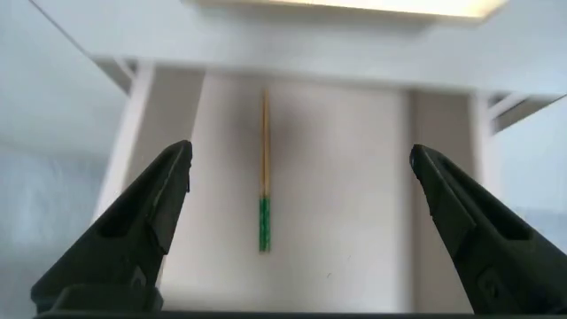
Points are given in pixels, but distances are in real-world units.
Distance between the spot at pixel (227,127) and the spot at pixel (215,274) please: 20.9 centimetres
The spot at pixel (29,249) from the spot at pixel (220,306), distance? 72.4 centimetres
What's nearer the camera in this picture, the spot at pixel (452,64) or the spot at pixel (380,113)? the spot at pixel (452,64)
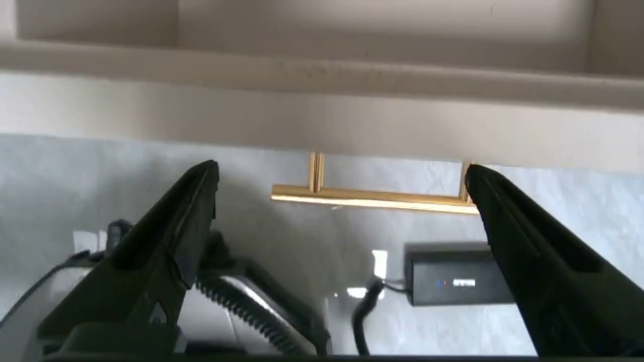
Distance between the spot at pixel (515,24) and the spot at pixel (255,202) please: 50.3 centimetres
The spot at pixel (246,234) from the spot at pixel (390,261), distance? 28.9 centimetres
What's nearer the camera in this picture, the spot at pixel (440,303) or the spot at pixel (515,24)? the spot at pixel (515,24)
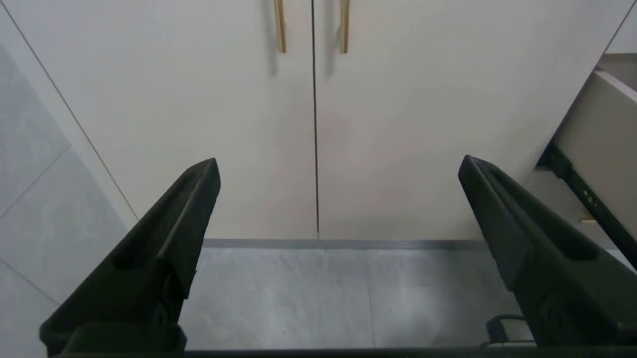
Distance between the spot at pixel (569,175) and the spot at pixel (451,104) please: 24.7 centimetres
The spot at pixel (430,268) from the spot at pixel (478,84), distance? 51.4 centimetres
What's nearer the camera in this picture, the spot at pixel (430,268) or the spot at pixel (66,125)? the spot at pixel (66,125)
